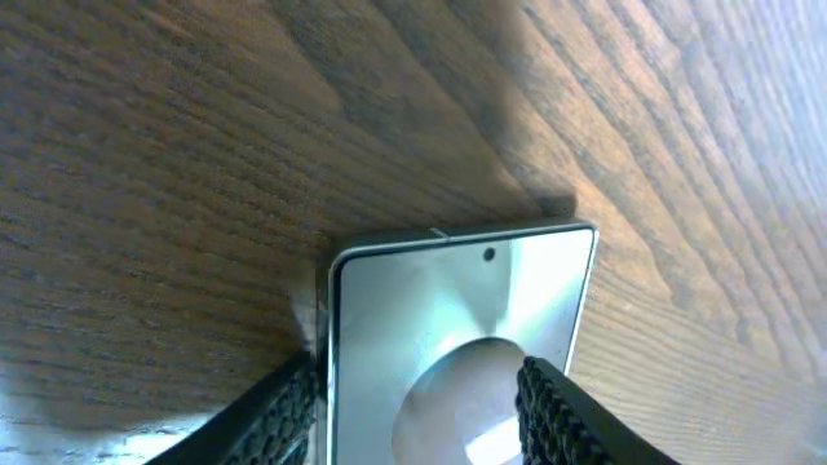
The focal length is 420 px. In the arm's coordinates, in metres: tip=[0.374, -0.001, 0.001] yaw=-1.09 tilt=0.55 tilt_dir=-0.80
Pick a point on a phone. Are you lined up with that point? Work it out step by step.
Phone: at (452, 291)
Where the gripper would land: (400, 367)
Gap right in the picture ≈ 0.014 m
Gap up in the picture ≈ 0.018 m
Picture right, in the arm's axes = (cos(yaw), sin(yaw)) = (cos(-1.09), sin(-1.09)) = (0.462, -0.887)
Picture up, in the arm's axes = (-sin(yaw), cos(yaw)) = (0.887, 0.462)
Move = gap right × picture right + gap up × picture up = 0.014 × (0.462, -0.887) + 0.018 × (0.887, 0.462) = (0.022, -0.004) m
Target = tip + move = (0.374, -0.001) + (0.022, -0.004) = (0.396, -0.005) m
Distance to move = √(0.022² + (-0.004)²) = 0.022 m
Lined up (within 0.02 m)? 0.022 ≥ 0.02, so no
